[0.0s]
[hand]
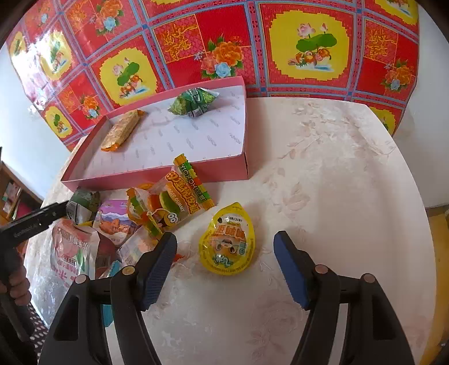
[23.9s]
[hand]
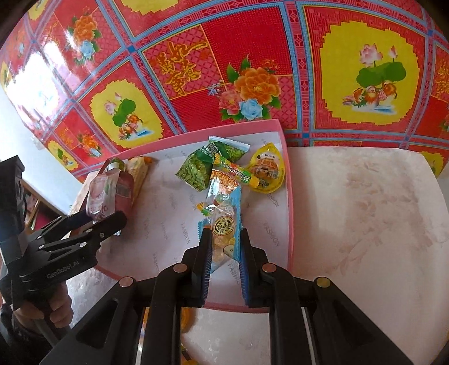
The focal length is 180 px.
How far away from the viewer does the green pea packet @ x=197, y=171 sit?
6.5 inches

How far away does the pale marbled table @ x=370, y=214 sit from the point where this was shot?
4.4 inches

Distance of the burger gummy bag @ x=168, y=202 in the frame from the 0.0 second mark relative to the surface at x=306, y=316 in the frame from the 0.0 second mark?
5.2 inches

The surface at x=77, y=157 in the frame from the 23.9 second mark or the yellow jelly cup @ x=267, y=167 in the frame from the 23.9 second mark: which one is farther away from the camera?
the surface at x=77, y=157 in the frame from the 23.9 second mark

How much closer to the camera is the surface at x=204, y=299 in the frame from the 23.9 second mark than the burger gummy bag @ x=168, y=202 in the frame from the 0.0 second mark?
2.7 inches

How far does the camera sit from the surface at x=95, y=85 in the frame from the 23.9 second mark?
6.2 inches

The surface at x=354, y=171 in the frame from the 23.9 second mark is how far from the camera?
5.6 inches

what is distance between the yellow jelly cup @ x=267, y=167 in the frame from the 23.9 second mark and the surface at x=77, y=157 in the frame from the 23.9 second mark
16.0 inches

